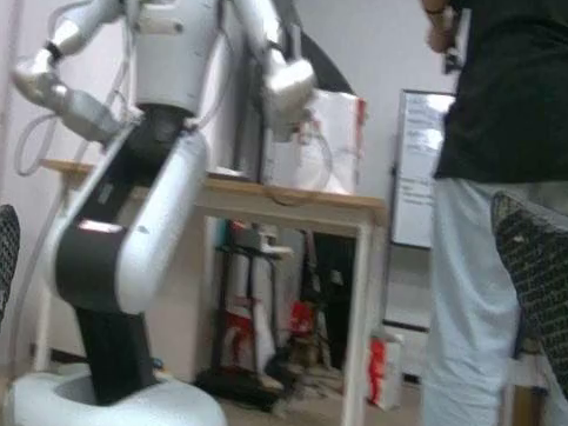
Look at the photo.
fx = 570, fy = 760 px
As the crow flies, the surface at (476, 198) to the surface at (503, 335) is 20.8 cm.
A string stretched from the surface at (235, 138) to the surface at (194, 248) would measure 53.3 cm.
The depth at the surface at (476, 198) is 117.5 cm.
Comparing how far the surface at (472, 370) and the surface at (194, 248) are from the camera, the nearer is the surface at (472, 370).
